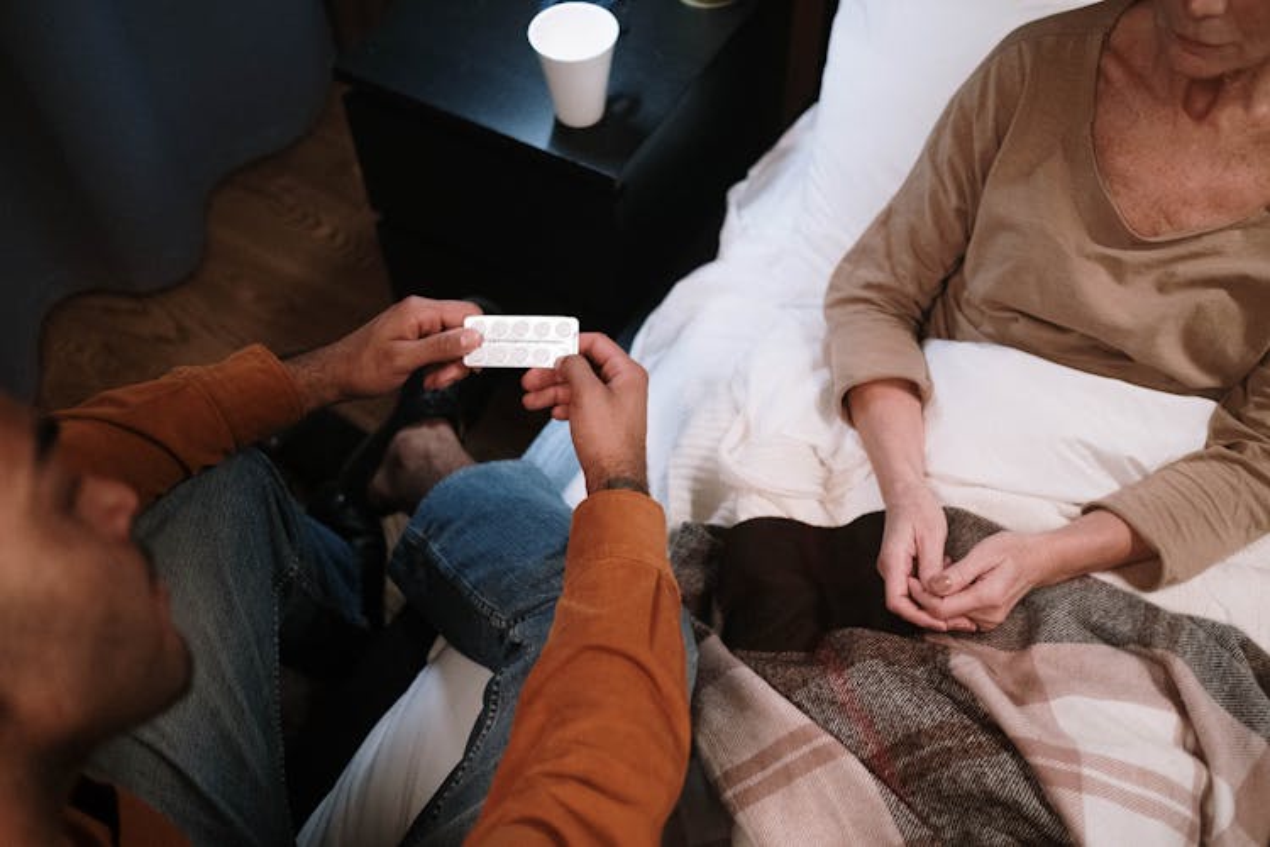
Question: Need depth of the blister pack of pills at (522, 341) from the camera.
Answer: about 118.1 cm

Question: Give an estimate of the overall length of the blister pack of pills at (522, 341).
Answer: about 9.3 cm

